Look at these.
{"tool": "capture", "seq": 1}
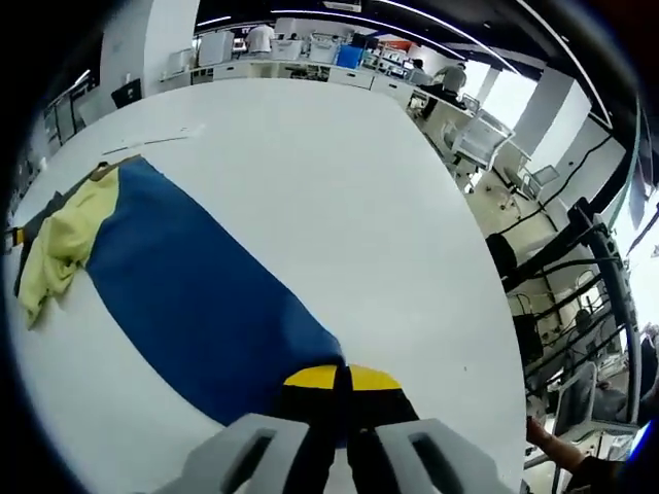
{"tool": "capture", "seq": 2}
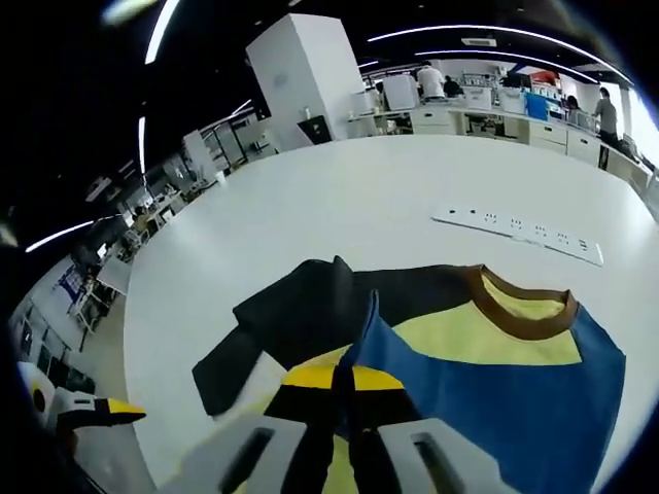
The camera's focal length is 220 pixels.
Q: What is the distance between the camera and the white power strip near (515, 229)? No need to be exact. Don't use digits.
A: Twenty-three centimetres
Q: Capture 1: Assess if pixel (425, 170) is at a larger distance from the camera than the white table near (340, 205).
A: Yes
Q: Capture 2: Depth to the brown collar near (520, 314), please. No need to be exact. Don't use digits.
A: Fifteen centimetres
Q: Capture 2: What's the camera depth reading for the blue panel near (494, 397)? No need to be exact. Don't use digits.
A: Eleven centimetres
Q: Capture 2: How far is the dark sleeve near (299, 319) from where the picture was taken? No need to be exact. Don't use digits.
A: Twenty-two centimetres
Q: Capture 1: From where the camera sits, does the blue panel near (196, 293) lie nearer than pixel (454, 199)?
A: Yes
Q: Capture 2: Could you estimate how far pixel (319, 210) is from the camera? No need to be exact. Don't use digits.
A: Forty-two centimetres
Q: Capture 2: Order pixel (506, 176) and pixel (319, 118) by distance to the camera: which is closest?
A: Pixel (506, 176)
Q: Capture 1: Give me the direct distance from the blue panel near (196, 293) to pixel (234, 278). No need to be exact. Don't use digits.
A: Three centimetres
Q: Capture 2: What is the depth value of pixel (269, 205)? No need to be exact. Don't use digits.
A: Fifty-three centimetres
